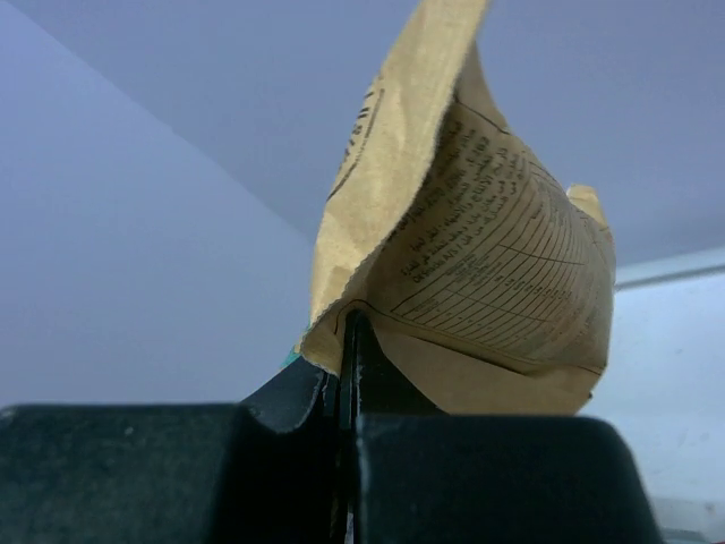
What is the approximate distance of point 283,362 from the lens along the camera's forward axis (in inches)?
19.64

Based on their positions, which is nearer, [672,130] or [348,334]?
[348,334]

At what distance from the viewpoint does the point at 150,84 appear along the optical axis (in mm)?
417

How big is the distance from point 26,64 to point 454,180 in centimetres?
43.9

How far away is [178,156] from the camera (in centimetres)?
46.4

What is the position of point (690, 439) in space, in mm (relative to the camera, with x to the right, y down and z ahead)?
(275, 140, 374)

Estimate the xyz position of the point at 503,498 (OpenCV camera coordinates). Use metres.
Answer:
(0.009, 0.015, 0.030)

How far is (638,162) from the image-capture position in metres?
0.384

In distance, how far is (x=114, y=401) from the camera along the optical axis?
0.365m

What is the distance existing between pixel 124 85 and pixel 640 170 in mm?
490

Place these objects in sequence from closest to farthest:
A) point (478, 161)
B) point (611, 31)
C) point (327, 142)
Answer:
point (478, 161), point (611, 31), point (327, 142)

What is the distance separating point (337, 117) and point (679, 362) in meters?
0.393

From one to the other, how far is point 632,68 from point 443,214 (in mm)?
303

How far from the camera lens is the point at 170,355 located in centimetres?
41.0

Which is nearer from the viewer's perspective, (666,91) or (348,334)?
(348,334)

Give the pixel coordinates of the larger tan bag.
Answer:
[475, 249]

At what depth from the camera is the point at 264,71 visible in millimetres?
382

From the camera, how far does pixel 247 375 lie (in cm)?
47.1
